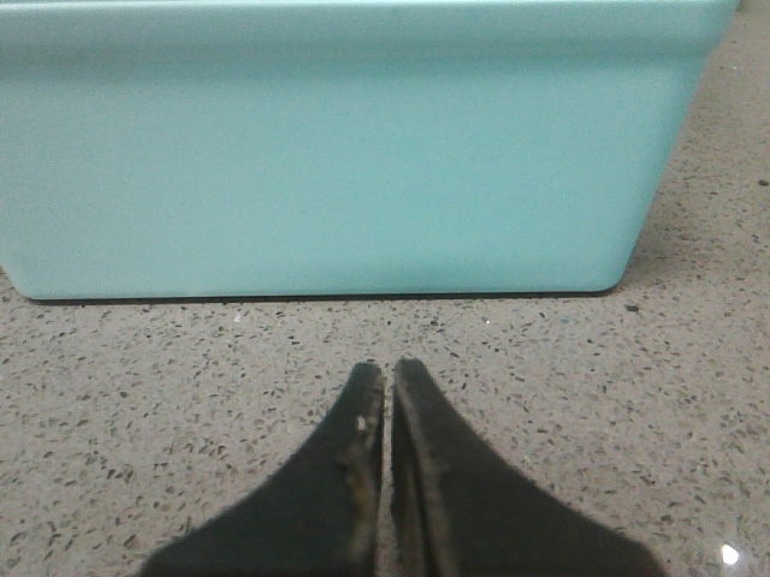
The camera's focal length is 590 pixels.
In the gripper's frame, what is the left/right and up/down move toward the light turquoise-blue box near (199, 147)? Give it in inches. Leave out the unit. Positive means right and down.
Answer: (-2.1, -1.7)
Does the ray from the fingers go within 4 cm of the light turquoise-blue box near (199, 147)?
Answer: No.
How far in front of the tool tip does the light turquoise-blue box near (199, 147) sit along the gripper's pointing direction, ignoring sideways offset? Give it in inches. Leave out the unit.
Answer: 3.2
